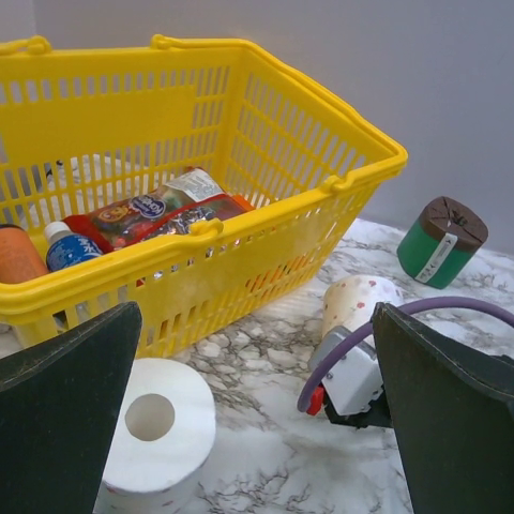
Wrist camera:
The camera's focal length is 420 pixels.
Operator: If a laser dot intended for the white paper towel roll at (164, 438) fell on the small bottle at (71, 248), would the dot be off to the left or right of where it should be?
Robot: left
Operator: Which way does the white paper towel roll slide in the picture if it's pulled toward the small bottle at (71, 248), right or left?
Robot: left
Operator: After a quarter turn clockwise of the image, which of the small bottle at (71, 248) or the white paper towel roll lies closer to the right edge?
Robot: the small bottle
Operator: With two side-by-side cameras at this spot, which would have the bigger pixel offset between views: the white paper towel roll or the small bottle at (71, 248)?
Robot: the white paper towel roll
